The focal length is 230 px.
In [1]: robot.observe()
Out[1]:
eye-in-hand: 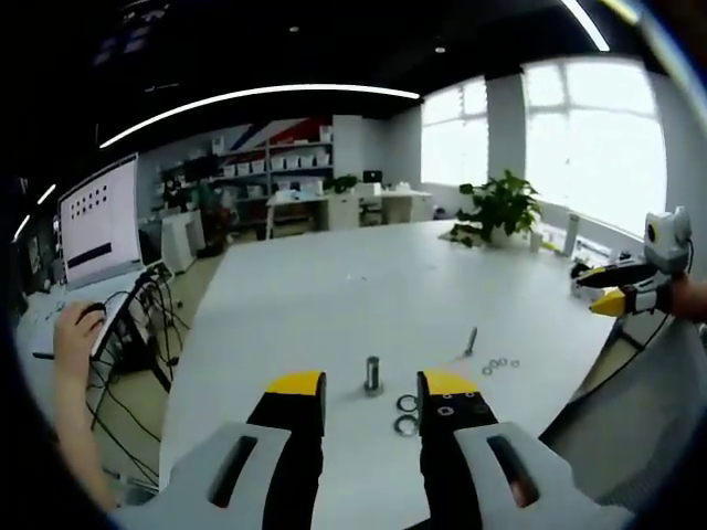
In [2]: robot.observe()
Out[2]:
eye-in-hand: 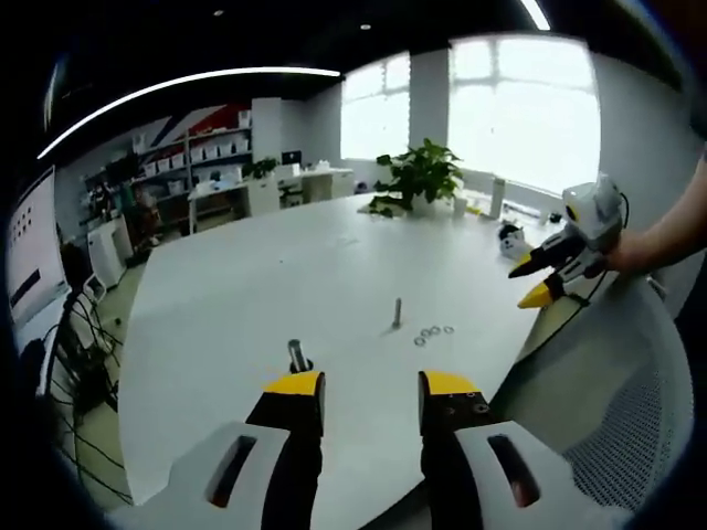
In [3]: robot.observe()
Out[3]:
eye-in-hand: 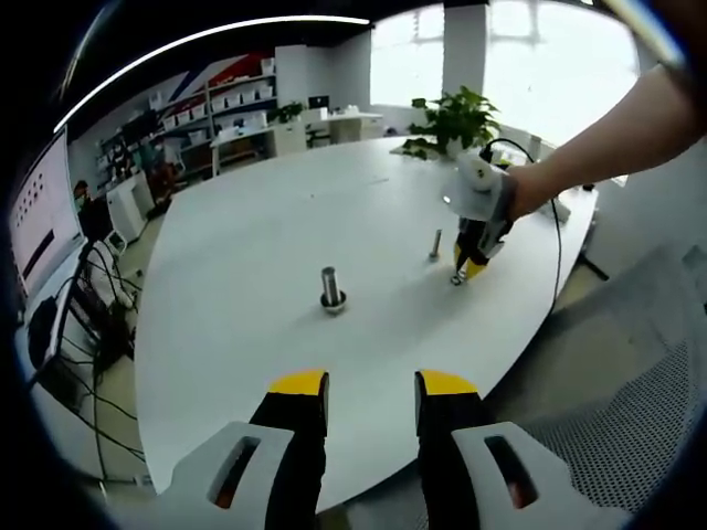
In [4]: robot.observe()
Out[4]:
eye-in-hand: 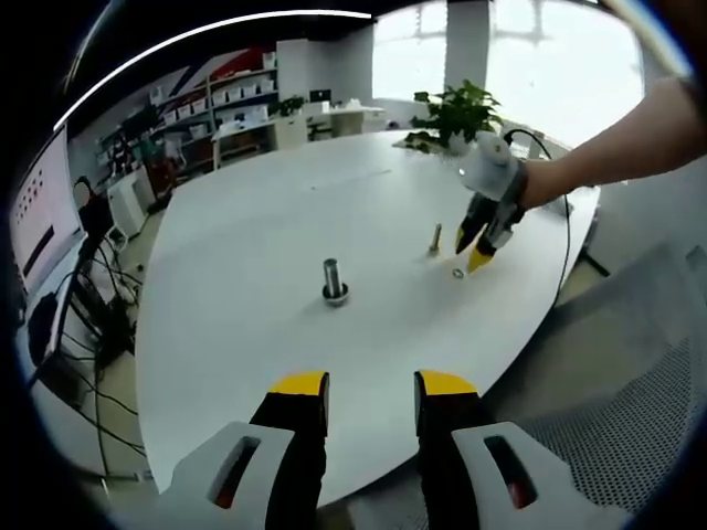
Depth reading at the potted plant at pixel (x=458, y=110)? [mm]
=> Roughly 750 millimeters from the viewpoint.
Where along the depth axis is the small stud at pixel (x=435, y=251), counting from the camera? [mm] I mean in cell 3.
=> It's 383 millimeters away.
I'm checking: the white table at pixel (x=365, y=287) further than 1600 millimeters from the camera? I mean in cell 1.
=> No.
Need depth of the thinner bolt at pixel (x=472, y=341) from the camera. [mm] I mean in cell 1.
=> Roughly 373 millimeters from the viewpoint.
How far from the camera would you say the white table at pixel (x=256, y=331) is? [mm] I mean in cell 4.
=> That's 282 millimeters.
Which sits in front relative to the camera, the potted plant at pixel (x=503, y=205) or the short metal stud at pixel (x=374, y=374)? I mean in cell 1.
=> the short metal stud
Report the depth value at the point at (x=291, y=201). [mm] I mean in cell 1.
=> Approximately 2905 millimeters.
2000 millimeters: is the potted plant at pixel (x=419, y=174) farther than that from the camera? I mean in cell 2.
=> No.
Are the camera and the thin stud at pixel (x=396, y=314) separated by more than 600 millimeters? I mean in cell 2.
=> No.
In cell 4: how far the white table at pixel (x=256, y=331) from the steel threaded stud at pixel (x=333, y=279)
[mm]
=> That's roughly 130 millimeters.
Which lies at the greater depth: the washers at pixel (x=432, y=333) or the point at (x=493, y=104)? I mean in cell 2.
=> The point at (x=493, y=104), I'd say.
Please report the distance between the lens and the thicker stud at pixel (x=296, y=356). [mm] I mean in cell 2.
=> It's 285 millimeters away.
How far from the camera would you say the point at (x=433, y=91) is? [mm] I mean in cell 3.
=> Roughly 2480 millimeters.
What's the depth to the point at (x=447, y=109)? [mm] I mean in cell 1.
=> 3218 millimeters.
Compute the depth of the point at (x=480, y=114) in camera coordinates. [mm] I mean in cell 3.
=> Its depth is about 754 millimeters.
